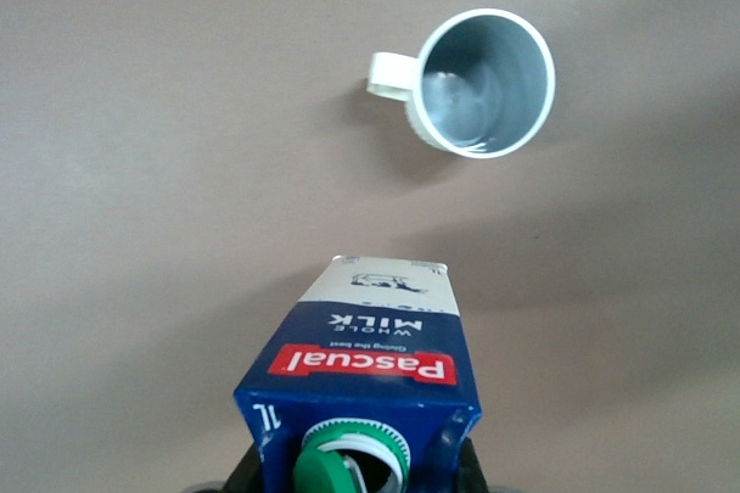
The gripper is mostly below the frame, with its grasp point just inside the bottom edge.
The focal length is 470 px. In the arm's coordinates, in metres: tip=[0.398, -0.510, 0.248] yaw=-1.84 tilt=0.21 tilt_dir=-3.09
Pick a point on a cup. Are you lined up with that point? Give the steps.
Cup: pixel (477, 90)
Spot straight below the gripper: (363, 475)
Error right in the image ≈ 0.096 m
Error up in the image ≈ 0.155 m
Image right, in the arm's axes = (cos(yaw), sin(yaw)) = (cos(-1.84), sin(-1.84)) = (-0.266, -0.964)
Image up, in the arm's axes = (-sin(yaw), cos(yaw)) = (0.964, -0.266)
Move = error right × image right + error up × image up = 0.096 × (-0.266, -0.964) + 0.155 × (0.964, -0.266) = (0.124, -0.134) m
New position = tip + move = (0.398, -0.510) + (0.124, -0.134) = (0.522, -0.644) m
Distance to move = √(0.124² + (-0.134)²) = 0.183 m
Lined up (within 0.02 m)? 0.183 ≥ 0.02, so no
